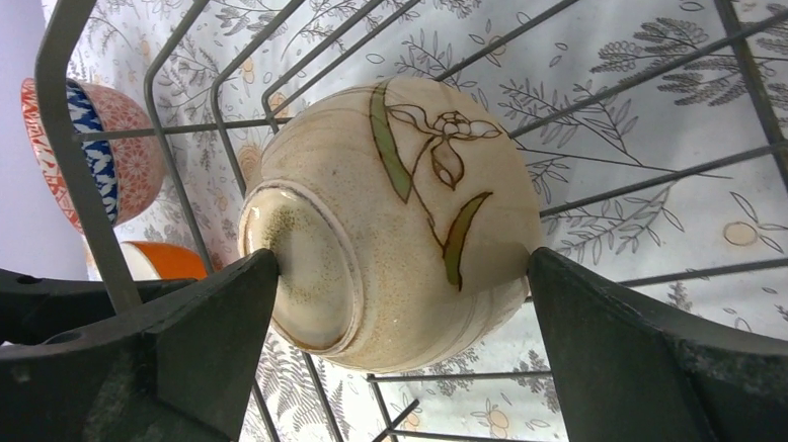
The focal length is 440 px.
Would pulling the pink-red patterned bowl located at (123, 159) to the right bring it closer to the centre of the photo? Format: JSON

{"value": "yes"}

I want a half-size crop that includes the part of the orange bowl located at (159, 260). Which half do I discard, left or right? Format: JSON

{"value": "right"}

